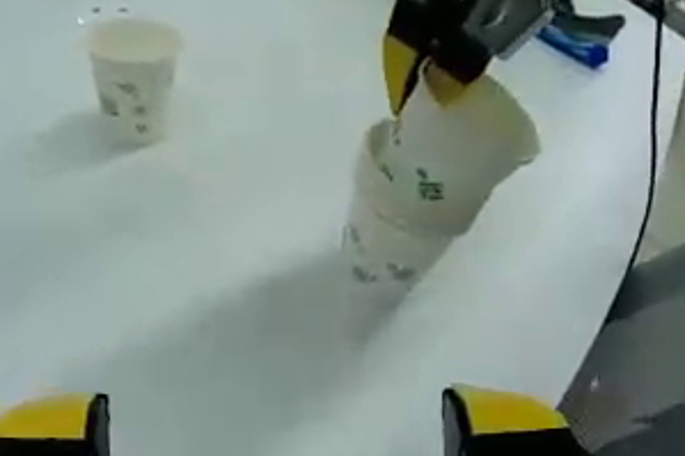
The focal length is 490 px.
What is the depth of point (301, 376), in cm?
26.3
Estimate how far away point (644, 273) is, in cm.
35.2
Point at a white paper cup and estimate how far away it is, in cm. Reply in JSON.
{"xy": [131, 51], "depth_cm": 34.5}
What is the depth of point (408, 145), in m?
0.246
